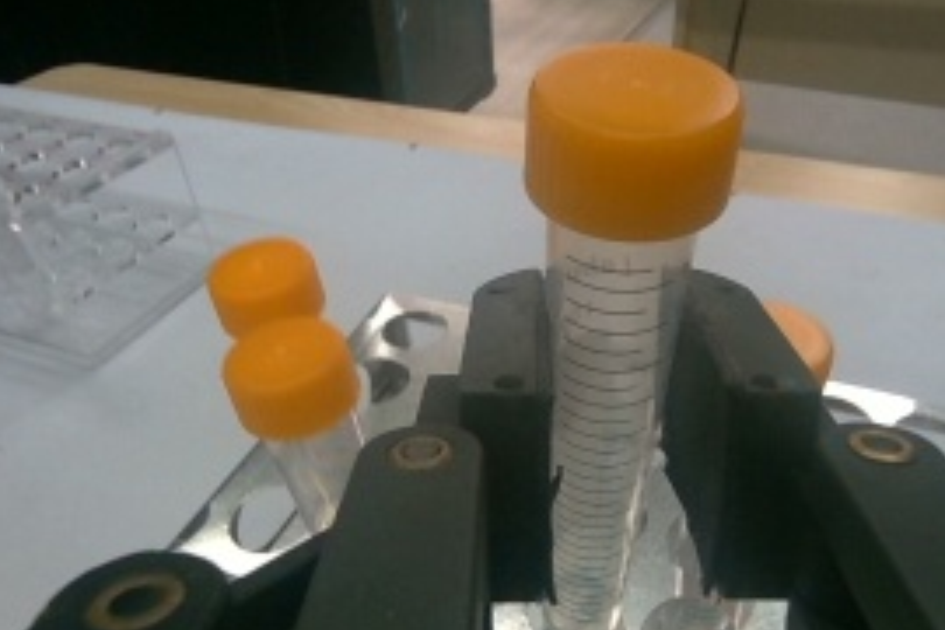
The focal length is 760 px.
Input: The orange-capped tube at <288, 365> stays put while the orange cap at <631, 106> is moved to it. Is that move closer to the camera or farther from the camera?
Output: farther
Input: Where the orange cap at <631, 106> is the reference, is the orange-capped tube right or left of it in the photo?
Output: left
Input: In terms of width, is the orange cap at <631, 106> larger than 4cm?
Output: no
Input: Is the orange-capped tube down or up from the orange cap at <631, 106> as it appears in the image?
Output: down
